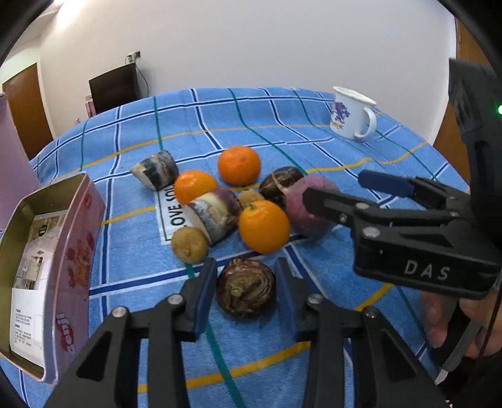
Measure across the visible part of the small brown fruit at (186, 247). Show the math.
Real size ≈ 2.8 cm
Opposite edges: (173, 254), (207, 237)
Size in the image = sqrt((207 - 173)^2 + (254 - 237)^2) = 38 px
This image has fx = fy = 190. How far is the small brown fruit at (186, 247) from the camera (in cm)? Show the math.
Distance = focal length * real size / size in the image = 190 * 2.8 / 38 = 14.0 cm
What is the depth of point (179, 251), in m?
0.129
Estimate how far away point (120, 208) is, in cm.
17.6
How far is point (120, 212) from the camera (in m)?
0.173
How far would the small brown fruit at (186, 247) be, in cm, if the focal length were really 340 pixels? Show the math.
Distance = focal length * real size / size in the image = 340 * 2.8 / 38 = 25.1 cm
